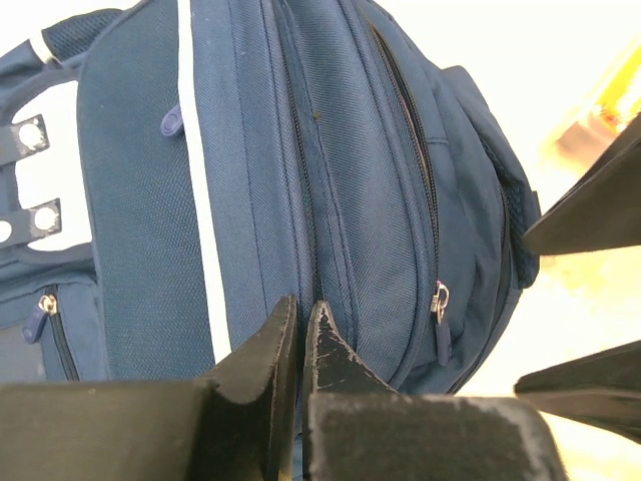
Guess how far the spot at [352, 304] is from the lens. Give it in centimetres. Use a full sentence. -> The distance from the camera to the spot at [352, 304] is 16.9 cm.
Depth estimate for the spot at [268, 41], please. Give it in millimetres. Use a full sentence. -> The camera is separated from the spot at [268, 41] by 167 mm.
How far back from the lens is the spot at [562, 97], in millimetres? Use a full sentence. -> Measured from the camera, the spot at [562, 97] is 283 mm away.
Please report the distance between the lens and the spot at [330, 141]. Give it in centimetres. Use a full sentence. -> Seen from the camera, the spot at [330, 141] lies at a depth of 17.5 cm.
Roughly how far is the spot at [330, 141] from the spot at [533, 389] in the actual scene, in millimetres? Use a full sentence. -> From the spot at [330, 141] to the spot at [533, 389] it is 124 mm.
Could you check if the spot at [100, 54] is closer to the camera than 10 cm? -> no
